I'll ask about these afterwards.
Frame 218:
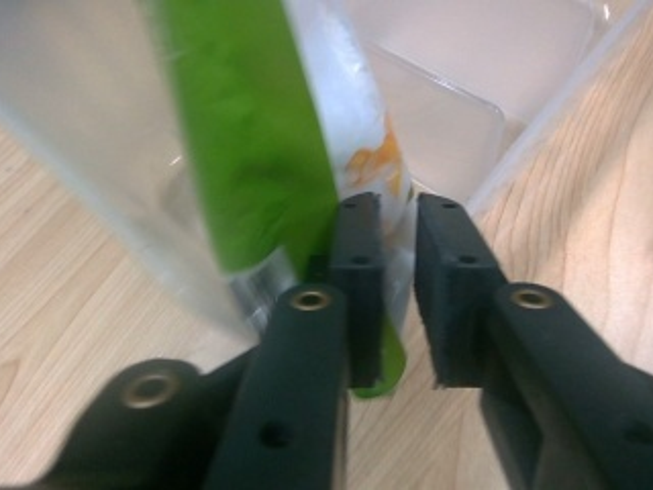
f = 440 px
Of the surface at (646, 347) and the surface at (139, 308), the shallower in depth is the surface at (646, 347).
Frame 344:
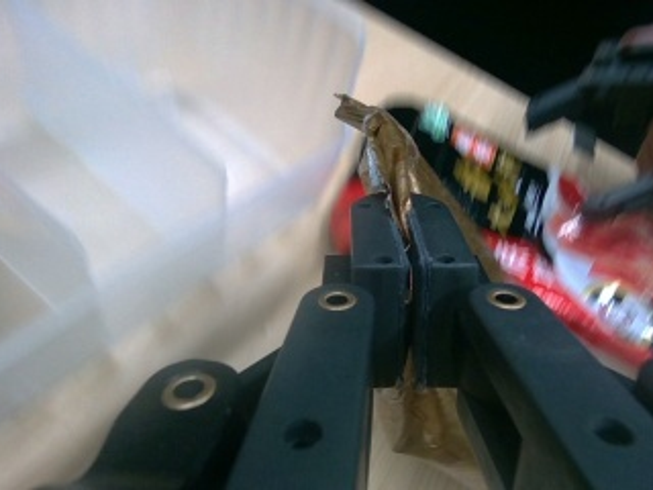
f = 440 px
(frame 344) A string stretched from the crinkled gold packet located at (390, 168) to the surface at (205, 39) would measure 18.9 centimetres.
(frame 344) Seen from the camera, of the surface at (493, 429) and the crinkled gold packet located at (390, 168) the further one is the crinkled gold packet located at (390, 168).
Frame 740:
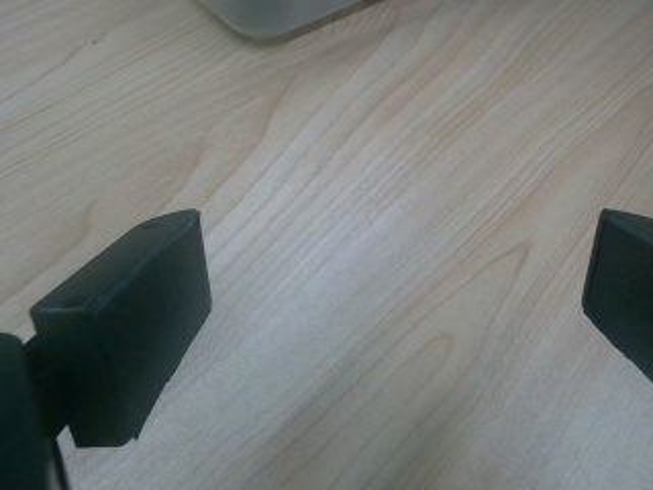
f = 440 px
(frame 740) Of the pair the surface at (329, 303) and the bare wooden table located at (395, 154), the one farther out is the bare wooden table located at (395, 154).
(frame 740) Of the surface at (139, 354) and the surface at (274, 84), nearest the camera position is the surface at (139, 354).
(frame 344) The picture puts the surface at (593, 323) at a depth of 20.4 centimetres.
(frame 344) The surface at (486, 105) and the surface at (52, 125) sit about 32.9 centimetres from each other.
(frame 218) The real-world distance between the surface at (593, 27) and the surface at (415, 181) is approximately 12.2 centimetres.
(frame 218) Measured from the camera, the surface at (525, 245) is 16.7 centimetres away.
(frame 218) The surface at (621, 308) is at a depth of 15.1 centimetres.
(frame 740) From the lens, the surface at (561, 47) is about 22.6 centimetres away.
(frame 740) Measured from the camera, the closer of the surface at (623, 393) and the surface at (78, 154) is the surface at (623, 393).
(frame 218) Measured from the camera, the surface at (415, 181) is 19.3 centimetres away.
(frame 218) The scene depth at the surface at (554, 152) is 18.2 centimetres.
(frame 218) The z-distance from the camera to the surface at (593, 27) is 20.5 centimetres.
